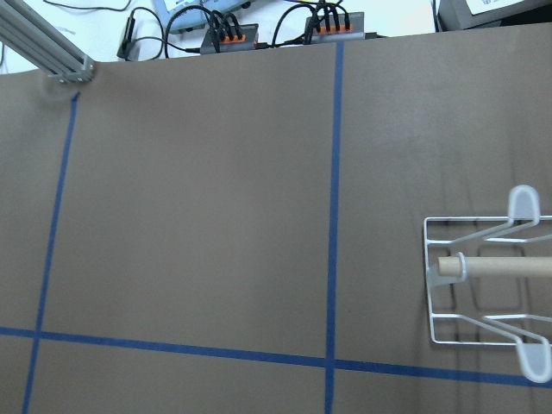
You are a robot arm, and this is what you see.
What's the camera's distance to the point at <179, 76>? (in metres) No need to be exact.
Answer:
0.57 metres
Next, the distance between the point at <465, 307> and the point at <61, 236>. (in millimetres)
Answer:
524 millimetres
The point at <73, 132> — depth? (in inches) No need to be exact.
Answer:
23 inches
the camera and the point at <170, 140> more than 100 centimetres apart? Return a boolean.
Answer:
false
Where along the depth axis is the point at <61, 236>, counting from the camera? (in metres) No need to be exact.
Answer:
0.56 metres
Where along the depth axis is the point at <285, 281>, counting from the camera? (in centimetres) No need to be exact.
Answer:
47 centimetres
